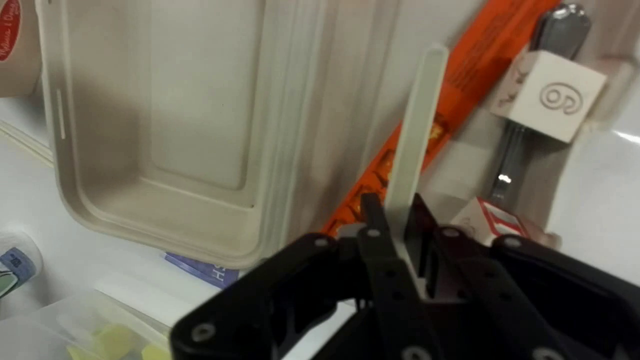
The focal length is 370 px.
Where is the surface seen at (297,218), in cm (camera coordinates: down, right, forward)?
(2.3, -1.6, 23.1)

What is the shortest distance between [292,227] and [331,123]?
2.71 inches

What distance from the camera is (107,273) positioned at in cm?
37.4

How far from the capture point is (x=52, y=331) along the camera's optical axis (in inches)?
13.25

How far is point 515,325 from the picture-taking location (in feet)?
0.251

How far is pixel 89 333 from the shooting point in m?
0.345

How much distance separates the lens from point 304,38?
0.195 meters

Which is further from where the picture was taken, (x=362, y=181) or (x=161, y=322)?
(x=161, y=322)

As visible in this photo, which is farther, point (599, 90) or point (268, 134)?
point (268, 134)

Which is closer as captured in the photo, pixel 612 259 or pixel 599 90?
pixel 599 90

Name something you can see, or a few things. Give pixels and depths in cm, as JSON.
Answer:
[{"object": "long orange wrapper", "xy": [480, 54], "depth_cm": 18.6}, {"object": "silver metal utensil", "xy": [560, 31], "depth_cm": 17.2}]

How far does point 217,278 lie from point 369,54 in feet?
0.722

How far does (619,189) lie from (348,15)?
169 mm

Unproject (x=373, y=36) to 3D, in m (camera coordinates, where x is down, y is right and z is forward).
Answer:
(-0.082, 0.029, 0.208)

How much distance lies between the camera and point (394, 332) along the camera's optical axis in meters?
0.074

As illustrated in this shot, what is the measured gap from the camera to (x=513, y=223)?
0.191 meters

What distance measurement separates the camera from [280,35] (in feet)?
0.741

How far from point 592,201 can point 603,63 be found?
0.072m
